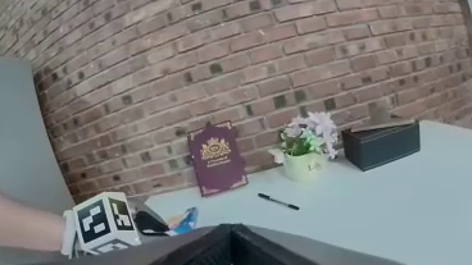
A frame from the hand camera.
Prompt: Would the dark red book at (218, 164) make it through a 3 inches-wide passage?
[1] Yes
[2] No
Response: 2

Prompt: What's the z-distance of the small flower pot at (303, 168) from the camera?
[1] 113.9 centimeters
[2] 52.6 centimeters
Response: 2

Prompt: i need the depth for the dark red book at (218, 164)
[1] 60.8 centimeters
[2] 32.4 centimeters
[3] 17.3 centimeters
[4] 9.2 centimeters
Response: 1

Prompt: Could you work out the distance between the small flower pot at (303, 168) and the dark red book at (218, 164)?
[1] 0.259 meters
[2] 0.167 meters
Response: 1

